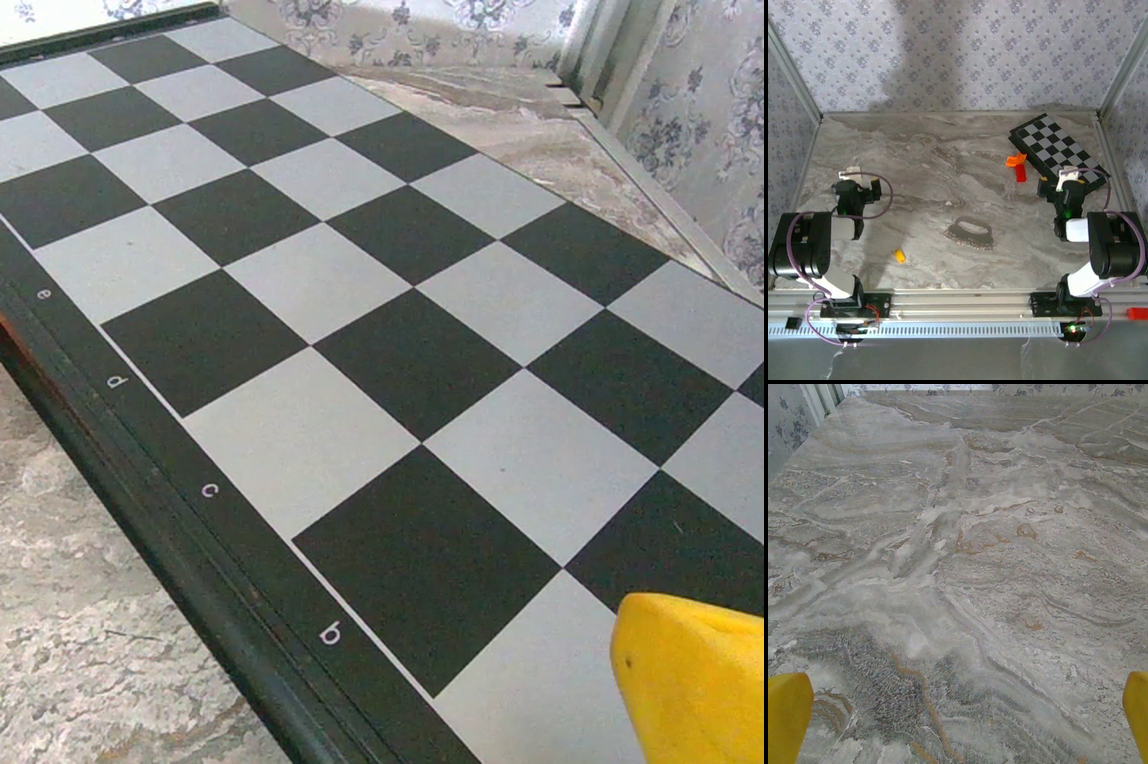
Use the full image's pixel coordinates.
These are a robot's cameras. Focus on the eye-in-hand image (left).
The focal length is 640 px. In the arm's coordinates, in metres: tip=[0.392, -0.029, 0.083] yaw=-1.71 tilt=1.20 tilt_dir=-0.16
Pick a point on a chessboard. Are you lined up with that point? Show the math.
Chessboard: pixel (342, 327)
Spot straight below the gripper: (293, 695)
Gap right in the picture ≈ 0.014 m
Gap up in the picture ≈ 0.092 m
Picture right, in the arm's axes = (cos(yaw), sin(yaw)) = (cos(-1.71), sin(-1.71)) = (-0.139, -0.990)
Picture up, in the arm's axes = (-sin(yaw), cos(yaw)) = (0.990, -0.139)
Move = gap right × picture right + gap up × picture up = 0.014 × (-0.139, -0.990) + 0.092 × (0.990, -0.139) = (0.089, -0.027) m
Target = tip + move = (0.392, -0.029) + (0.089, -0.027) = (0.481, -0.056) m
Distance to move = √(0.089² + (-0.027)²) = 0.093 m
Lined up (within 0.02 m)? 0.093 ≥ 0.02, so no
